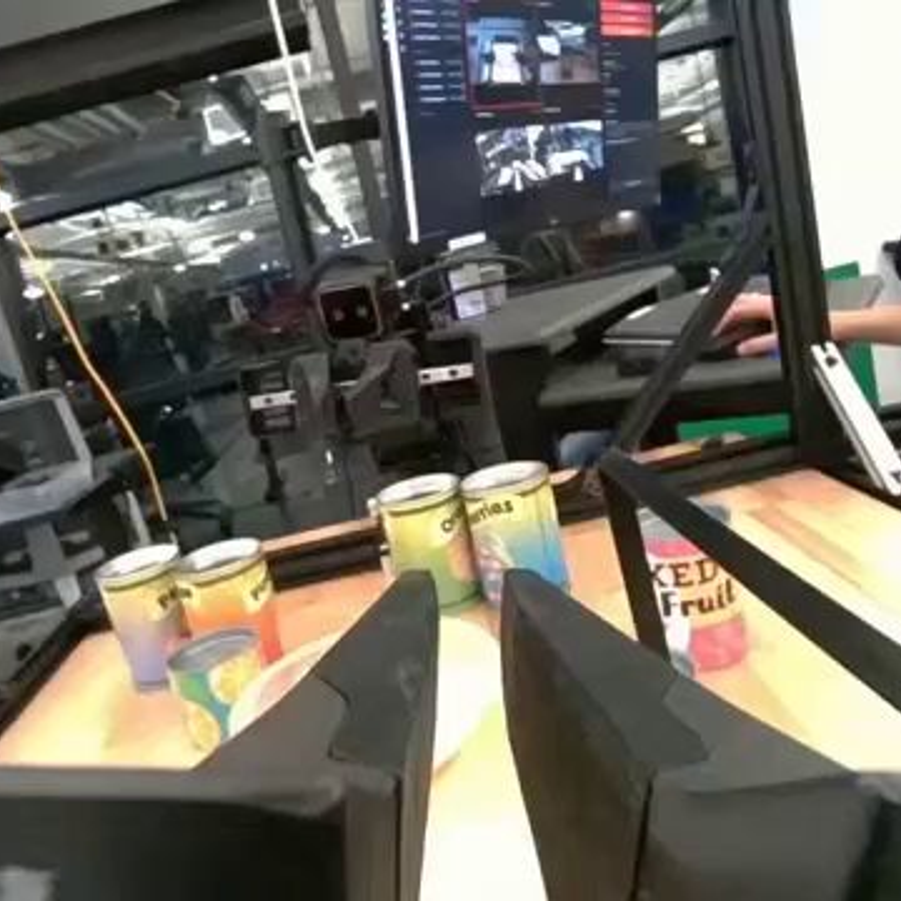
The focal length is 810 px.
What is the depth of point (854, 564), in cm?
55.4
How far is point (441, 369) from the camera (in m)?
0.596
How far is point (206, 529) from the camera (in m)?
3.677
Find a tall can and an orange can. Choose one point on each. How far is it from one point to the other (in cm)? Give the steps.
Tall can: pixel (421, 504), depth ~ 60.6 cm
Orange can: pixel (221, 576), depth ~ 60.8 cm
Difference in the image plane ~ 15.9 cm
Depth difference = 60.8 - 60.6 = 0.2 cm
Distance = sqrt(difference in the image plane**2 + depth difference**2) = sqrt(15.9**2 + 0.2**2) = 15.9 cm
